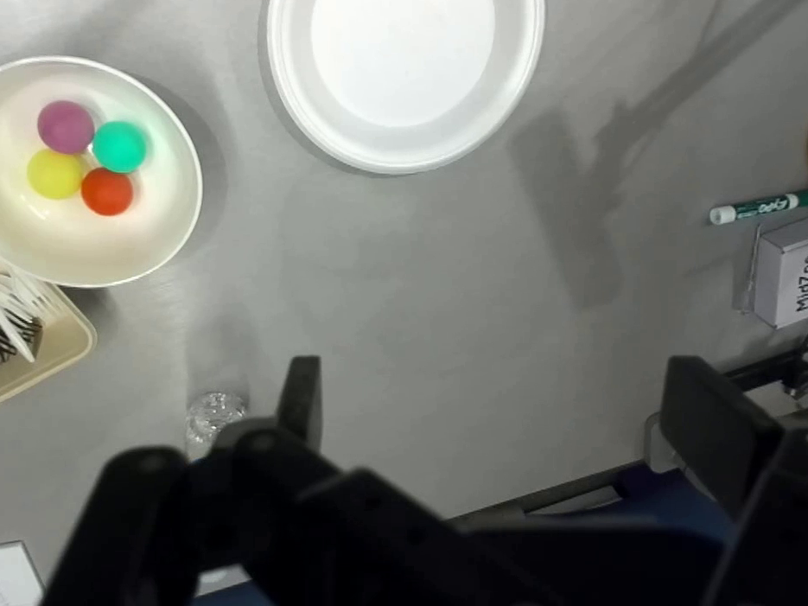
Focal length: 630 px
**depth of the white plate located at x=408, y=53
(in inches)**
20.7 in

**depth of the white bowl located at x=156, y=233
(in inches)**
20.6 in

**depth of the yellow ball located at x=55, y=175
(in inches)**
19.2 in

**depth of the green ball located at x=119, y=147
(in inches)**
18.9 in

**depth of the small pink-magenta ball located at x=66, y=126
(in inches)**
18.5 in

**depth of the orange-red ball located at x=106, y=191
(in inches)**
19.6 in

